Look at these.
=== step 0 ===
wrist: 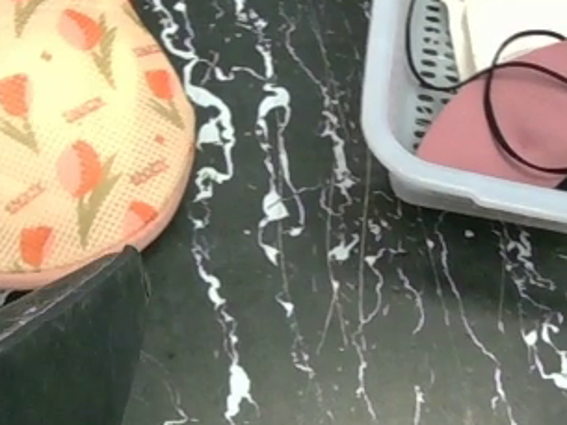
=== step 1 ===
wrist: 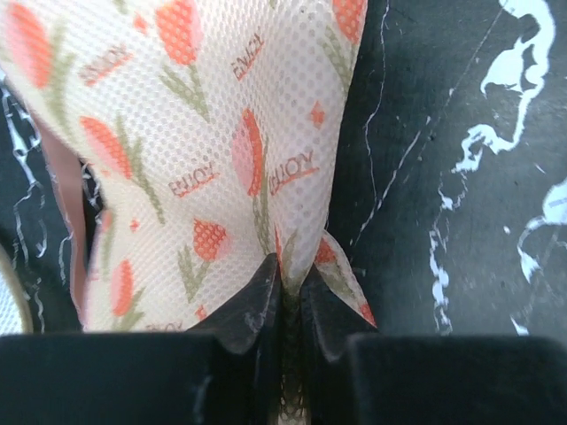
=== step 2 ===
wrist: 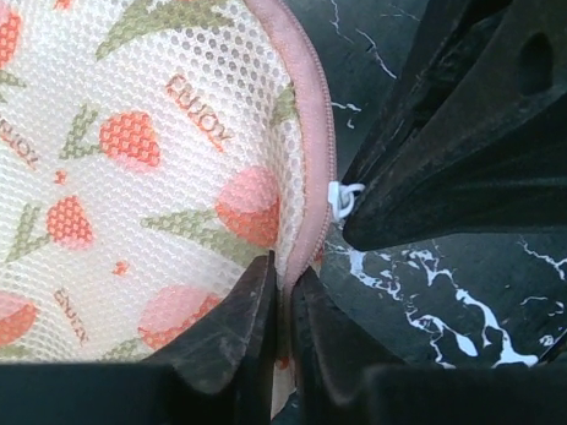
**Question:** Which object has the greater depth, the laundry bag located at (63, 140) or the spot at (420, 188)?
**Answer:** The laundry bag located at (63, 140)

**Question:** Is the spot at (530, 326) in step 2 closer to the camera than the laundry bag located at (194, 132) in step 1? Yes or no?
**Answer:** No

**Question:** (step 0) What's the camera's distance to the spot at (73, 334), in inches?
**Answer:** 4.8in

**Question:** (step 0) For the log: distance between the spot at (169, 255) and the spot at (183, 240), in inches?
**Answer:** 0.5in

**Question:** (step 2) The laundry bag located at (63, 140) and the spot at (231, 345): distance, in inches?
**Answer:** 4.2in

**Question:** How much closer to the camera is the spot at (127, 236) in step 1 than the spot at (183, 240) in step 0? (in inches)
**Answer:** 10.3in

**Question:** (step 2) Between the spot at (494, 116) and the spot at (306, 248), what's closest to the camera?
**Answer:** The spot at (494, 116)

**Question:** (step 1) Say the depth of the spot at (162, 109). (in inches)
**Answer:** 7.2in

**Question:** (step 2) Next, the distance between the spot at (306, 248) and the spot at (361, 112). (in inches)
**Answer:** 5.5in

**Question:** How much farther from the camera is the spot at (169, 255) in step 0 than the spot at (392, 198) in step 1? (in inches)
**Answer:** 11.4in

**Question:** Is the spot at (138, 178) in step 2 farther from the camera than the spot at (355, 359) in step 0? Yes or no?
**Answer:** No

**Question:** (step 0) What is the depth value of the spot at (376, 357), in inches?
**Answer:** 18.0in

